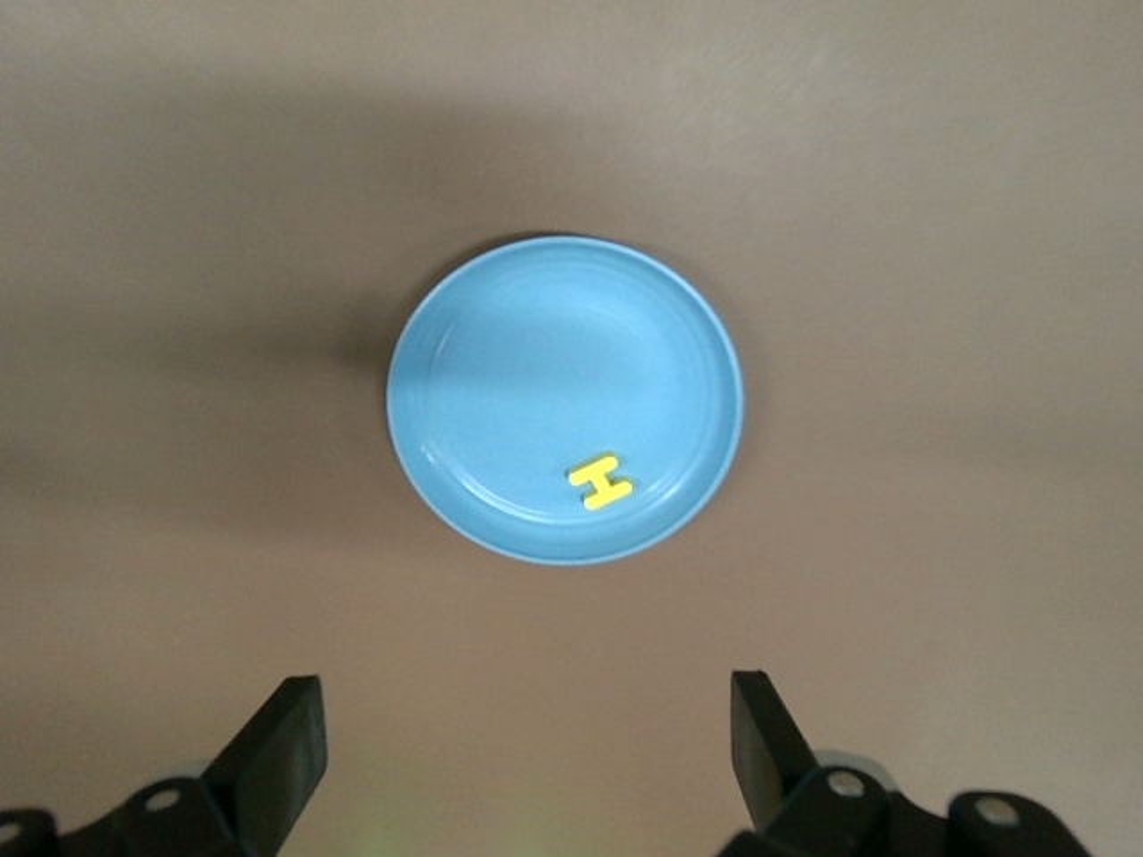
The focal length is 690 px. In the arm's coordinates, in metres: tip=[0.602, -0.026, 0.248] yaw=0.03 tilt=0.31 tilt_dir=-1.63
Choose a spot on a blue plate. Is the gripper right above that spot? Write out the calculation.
Blue plate: at (565, 379)
Spot straight below the gripper: (562, 355)
Gap right in the image ≈ 0.002 m
Gap up in the image ≈ -0.015 m
Image right, in the arm's axes = (cos(yaw), sin(yaw)) = (cos(0.03), sin(0.03)) = (1.000, 0.030)
Image up, in the arm's axes = (-sin(yaw), cos(yaw)) = (-0.030, 1.000)
Move = gap right * image right + gap up * image up = 0.002 * (1.000, 0.030) + (-0.015) * (-0.030, 1.000) = (0.002, -0.015) m
New position = tip + move = (0.602, -0.026) + (0.002, -0.015) = (0.604, -0.041) m
Length of the move = sqrt(0.002^2 + (-0.015)^2) = 0.015 m
Lined up (within 0.02 m)? 0.015 < 0.02, so yes
